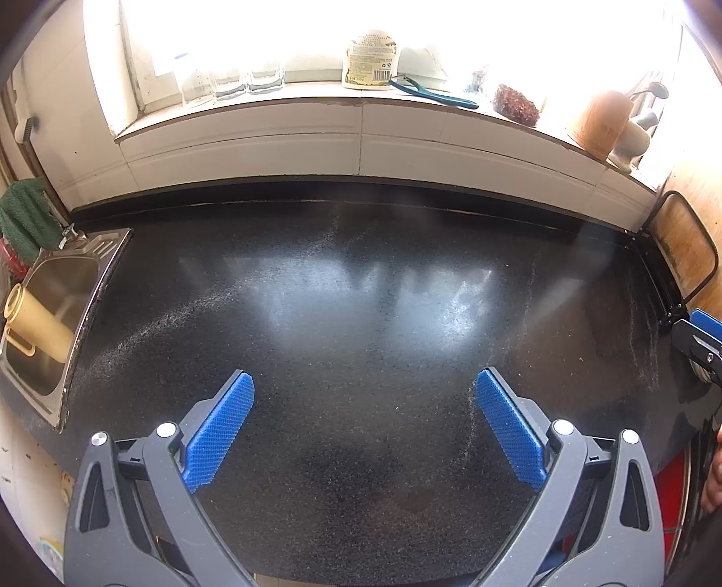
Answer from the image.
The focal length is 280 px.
Tell me if the black speckled countertop at pixel (x=361, y=316) is beyond 10 centimeters from the camera.
yes
Tell me if the point at (x=413, y=379) is beyond 50 centimeters from the camera.
no
Tell me if the point at (x=513, y=311) is beyond 50 centimeters from the camera.
no
Tell me if the point at (x=467, y=213) is beyond 22 centimeters from the camera.
yes
Tell me if the point at (x=398, y=163) is beyond 49 centimeters from the camera.
no
